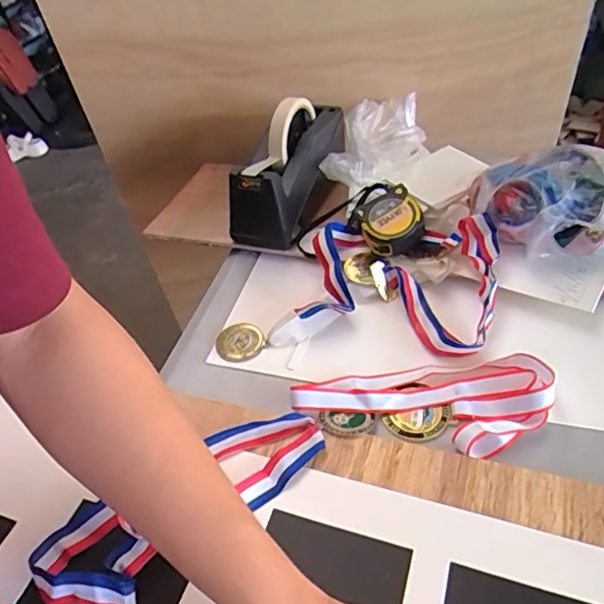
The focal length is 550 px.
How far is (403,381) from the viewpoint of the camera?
50.9cm

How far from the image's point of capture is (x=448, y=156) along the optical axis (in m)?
0.715

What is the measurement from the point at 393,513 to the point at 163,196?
622 mm

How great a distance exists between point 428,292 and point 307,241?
0.153 metres

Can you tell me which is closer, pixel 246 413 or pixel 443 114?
pixel 246 413

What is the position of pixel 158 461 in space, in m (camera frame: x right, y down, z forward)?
(-0.080, 0.088, 0.306)

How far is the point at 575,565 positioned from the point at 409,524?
0.366ft

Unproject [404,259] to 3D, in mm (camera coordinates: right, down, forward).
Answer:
(113, -47, 608)

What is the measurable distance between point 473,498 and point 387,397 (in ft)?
0.370

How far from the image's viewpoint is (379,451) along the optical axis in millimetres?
454

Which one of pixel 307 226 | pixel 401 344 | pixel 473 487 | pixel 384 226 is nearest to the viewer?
pixel 473 487

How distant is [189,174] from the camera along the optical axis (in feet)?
2.798

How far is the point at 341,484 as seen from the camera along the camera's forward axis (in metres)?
0.431

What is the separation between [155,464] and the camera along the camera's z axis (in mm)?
306

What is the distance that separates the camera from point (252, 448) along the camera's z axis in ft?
1.526

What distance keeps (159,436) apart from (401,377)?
26.5cm

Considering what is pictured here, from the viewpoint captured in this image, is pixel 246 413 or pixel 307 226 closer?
pixel 246 413

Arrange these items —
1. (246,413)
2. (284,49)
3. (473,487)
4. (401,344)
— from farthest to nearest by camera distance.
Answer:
1. (284,49)
2. (401,344)
3. (246,413)
4. (473,487)

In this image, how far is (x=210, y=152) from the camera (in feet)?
2.742

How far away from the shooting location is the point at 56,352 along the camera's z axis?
1.048 ft

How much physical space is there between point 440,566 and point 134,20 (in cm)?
70.5

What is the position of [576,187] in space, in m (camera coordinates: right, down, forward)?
(0.278, -0.116, 0.561)

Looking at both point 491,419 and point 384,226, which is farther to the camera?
point 384,226
